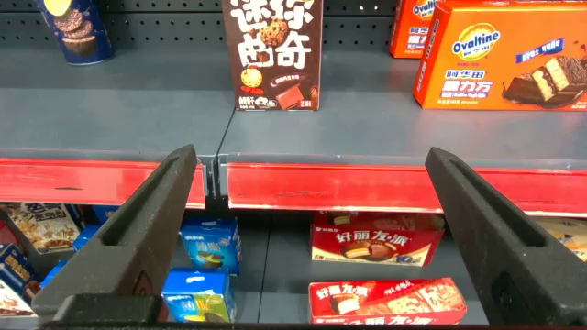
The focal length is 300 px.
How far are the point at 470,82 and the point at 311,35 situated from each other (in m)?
0.170

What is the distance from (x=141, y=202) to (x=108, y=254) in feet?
0.070

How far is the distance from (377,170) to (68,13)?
1.448ft

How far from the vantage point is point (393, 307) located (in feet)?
1.532

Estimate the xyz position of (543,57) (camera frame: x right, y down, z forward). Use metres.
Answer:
(0.244, -0.106, 0.292)

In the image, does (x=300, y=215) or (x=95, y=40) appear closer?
(x=95, y=40)

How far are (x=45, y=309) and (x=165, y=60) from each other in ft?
1.498

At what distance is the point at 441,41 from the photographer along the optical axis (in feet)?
0.954

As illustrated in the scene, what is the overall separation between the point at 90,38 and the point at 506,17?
0.508m

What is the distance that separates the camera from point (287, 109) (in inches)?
12.93

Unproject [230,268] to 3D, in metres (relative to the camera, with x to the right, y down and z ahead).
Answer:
(-0.126, 0.208, 0.613)

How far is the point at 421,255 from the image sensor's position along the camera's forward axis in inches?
24.44

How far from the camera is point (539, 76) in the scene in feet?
0.992

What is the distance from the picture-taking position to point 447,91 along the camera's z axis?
1.040 ft

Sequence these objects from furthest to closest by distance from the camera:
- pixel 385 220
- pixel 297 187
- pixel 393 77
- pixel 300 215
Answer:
pixel 300 215, pixel 385 220, pixel 393 77, pixel 297 187

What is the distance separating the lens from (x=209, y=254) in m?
0.592

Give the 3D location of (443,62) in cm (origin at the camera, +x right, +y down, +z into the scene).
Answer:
(15.1, -10.3, 30.1)

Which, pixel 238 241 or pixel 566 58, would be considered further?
pixel 238 241

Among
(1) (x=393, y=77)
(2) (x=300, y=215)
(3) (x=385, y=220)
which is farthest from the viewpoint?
(2) (x=300, y=215)

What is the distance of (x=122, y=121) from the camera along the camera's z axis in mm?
316

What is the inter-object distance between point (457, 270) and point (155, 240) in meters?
0.693

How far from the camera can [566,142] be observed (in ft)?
0.908
